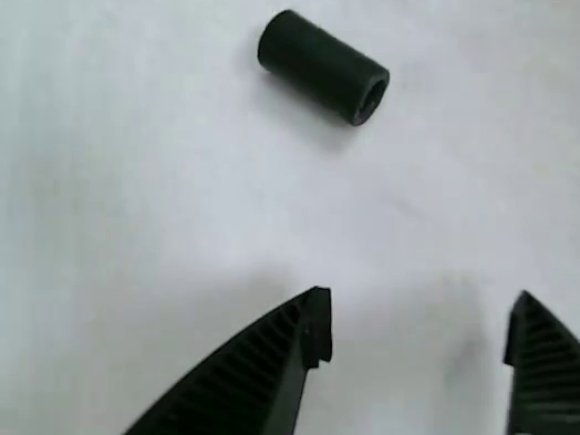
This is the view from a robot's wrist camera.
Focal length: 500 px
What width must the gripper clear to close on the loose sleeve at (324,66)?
Just about 1.5 cm.
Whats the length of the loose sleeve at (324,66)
3.7 cm end to end.
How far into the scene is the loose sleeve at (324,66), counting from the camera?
Its depth is about 13.3 cm.
